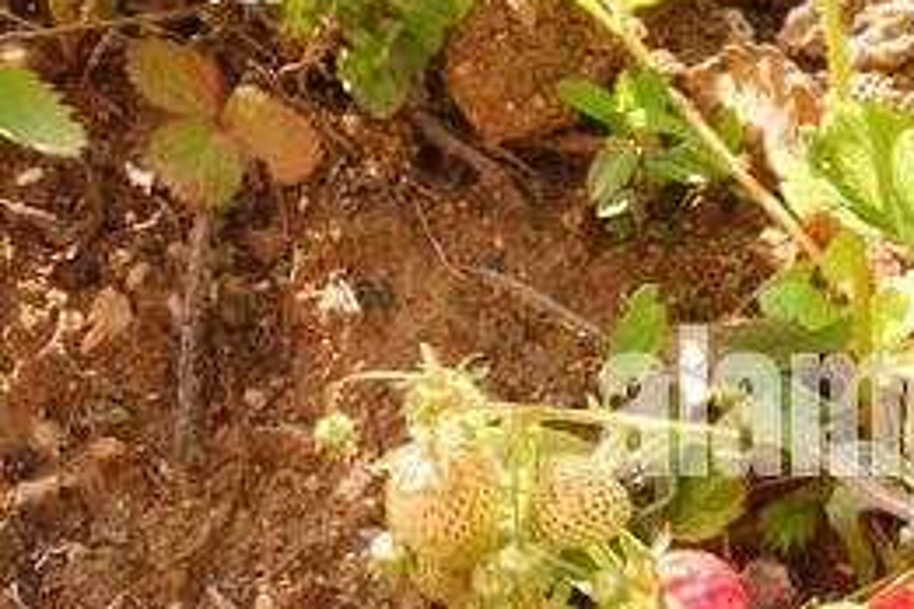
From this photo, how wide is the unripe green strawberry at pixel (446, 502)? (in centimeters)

about 2.2 centimetres

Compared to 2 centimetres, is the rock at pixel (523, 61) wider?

yep

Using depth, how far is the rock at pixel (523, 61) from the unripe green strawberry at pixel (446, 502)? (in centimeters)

about 14.4 centimetres

